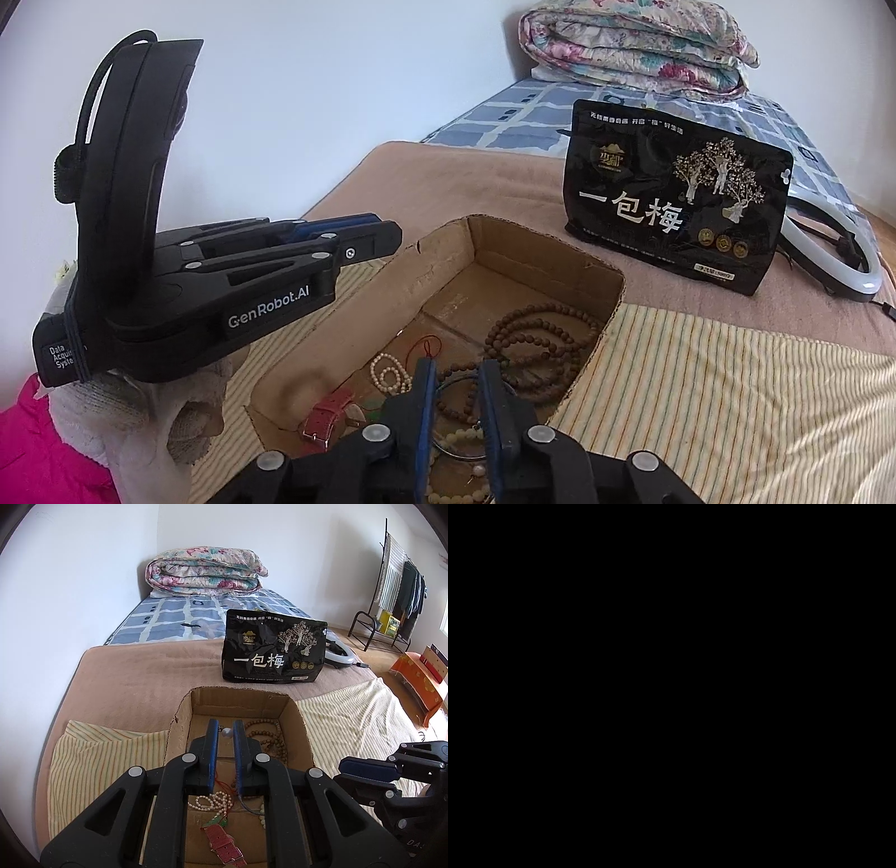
Question: I'd like the distance from the camera to the folded floral quilt seen at (x=205, y=573). Tell me briefly.
Answer: Around 87 cm.

Question: How far are the folded floral quilt seen at (x=205, y=573) and the black snack bag seen at (x=274, y=651) from each other? Tell me briefly.
Answer: About 80 cm, straight-line.

Question: Compute the depth of the black snack bag seen at (x=274, y=651) in camera coordinates. Tell me briefly.
Answer: 35 cm, roughly.

Question: From where this photo was taken, how far away is the point at (x=291, y=736)? Tell me briefly.
Answer: 24 cm from the camera.

